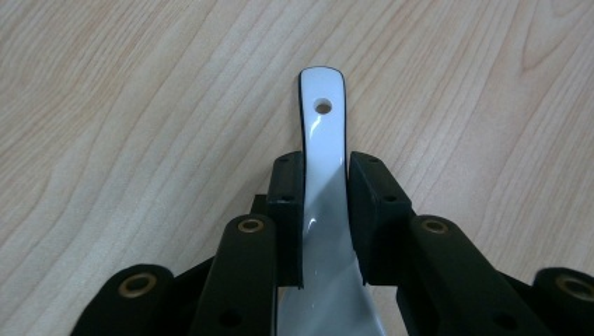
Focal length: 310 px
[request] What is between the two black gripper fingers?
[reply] A glossy white utensil handle.
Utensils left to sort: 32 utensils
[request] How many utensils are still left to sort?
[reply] There are 32 utensils left to sort.
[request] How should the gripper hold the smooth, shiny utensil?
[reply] Firmly but gently, so it doesn't slip.
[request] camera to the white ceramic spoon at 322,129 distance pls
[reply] About 9.4 cm from the camera.
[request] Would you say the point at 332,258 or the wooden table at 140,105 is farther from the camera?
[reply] That would be the wooden table at 140,105.
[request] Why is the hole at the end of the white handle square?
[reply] The hole at the end of the white handle is round, not square.
